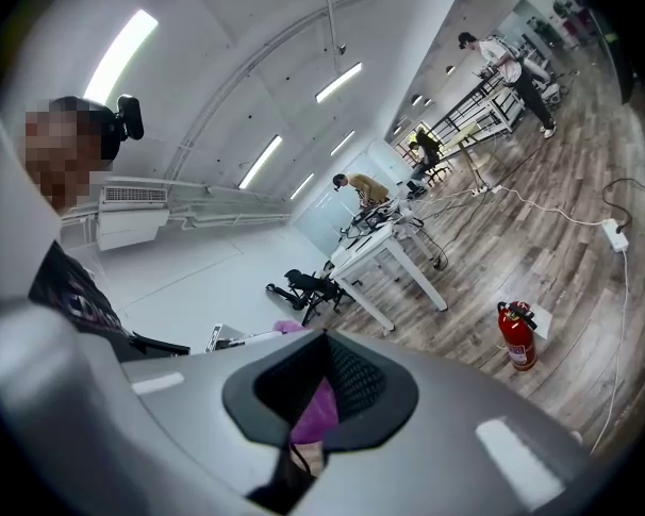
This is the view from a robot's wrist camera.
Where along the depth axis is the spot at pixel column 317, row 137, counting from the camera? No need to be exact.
That's 186 inches.
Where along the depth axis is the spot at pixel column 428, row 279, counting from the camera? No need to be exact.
That's 53 inches.
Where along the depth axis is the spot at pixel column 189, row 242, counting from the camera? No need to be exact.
That's 95 inches.
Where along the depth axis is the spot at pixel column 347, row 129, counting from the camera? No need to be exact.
That's 183 inches.
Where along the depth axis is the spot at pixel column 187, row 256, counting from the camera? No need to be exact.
That's 87 inches.
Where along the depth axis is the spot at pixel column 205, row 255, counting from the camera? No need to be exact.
That's 99 inches.
